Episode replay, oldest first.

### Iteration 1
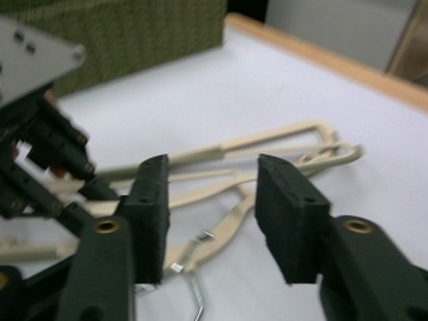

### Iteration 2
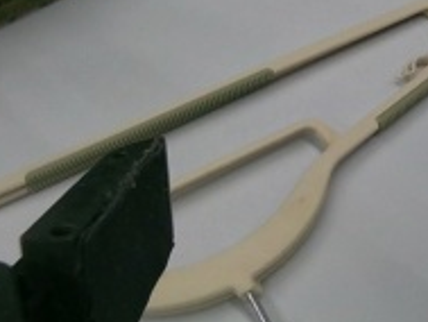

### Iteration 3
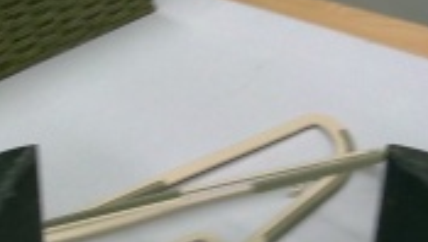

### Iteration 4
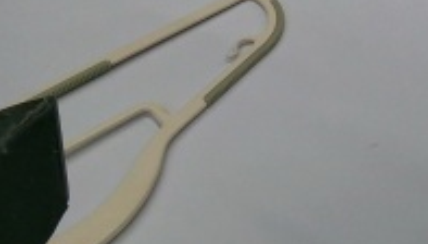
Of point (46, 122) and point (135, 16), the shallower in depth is point (46, 122).
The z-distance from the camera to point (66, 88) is 12.3 inches.
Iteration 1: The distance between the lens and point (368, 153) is 13.1 inches.
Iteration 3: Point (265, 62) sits 18.7 inches from the camera.
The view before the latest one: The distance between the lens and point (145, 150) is 15.1 inches.
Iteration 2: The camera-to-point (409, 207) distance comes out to 8.7 inches.
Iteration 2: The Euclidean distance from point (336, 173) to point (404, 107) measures 2.3 inches.
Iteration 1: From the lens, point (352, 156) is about 12.3 inches away.
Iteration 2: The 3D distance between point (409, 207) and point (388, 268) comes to 1.3 inches.
